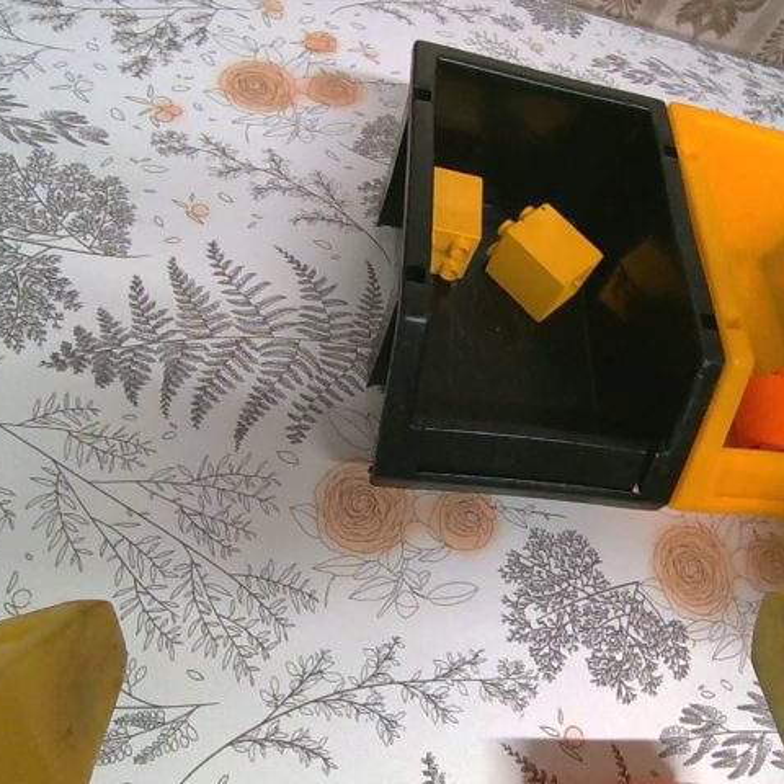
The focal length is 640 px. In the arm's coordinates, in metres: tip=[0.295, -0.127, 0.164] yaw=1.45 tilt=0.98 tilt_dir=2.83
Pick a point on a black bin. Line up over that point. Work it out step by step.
Black bin: at (549, 448)
Spot straight below the gripper: (320, 693)
Error right in the image ≈ 0.074 m
Error up in the image ≈ 0.081 m
Image right, in the arm's axes = (cos(yaw), sin(yaw)) = (cos(1.45), sin(1.45)) = (0.121, 0.993)
Image up, in the arm's axes = (-sin(yaw), cos(yaw)) = (-0.993, 0.121)
Move = error right × image right + error up × image up = 0.074 × (0.121, 0.993) + 0.081 × (-0.993, 0.121) = (-0.071, 0.083) m
New position = tip + move = (0.295, -0.127) + (-0.071, 0.083) = (0.224, -0.044) m
Distance to move = √((-0.071)² + 0.083²) = 0.109 m
Lined up already (within 0.02 m)? 0.109 ≥ 0.02, so no
